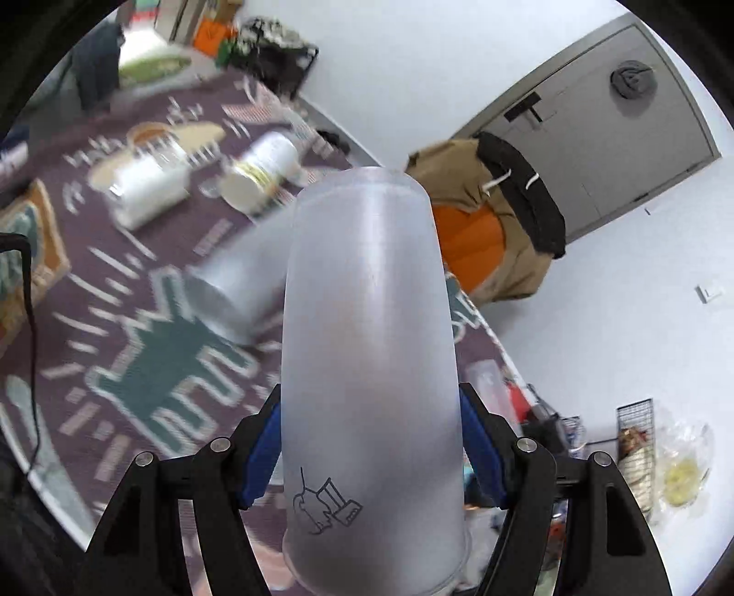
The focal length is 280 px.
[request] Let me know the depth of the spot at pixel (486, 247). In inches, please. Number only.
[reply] 35.3
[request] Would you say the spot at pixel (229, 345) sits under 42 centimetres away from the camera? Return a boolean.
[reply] true
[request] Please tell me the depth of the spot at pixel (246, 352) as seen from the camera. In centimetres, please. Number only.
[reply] 27.4
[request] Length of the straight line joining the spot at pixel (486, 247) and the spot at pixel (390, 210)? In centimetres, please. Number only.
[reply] 90.2
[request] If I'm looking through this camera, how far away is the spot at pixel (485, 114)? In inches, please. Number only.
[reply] 43.5
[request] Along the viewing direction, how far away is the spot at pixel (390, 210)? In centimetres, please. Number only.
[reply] 10.4
